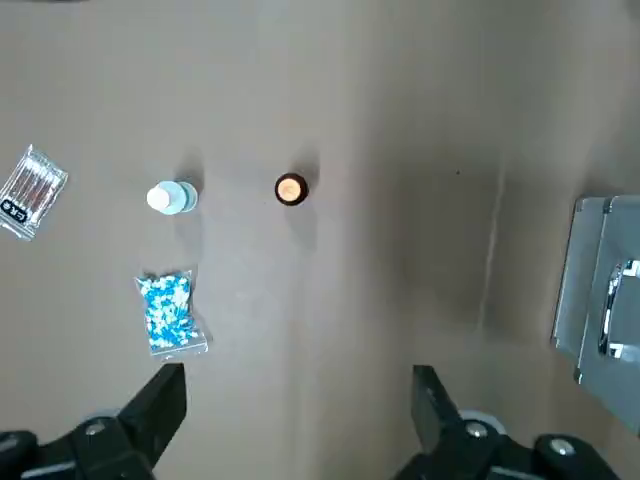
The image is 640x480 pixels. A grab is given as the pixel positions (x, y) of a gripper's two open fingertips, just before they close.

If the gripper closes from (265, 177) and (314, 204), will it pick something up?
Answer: Yes

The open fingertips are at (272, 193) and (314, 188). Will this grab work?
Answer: Yes

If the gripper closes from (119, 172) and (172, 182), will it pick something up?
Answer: No

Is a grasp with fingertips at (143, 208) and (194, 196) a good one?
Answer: Yes

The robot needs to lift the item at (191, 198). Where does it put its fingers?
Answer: [[167, 219], [168, 177]]

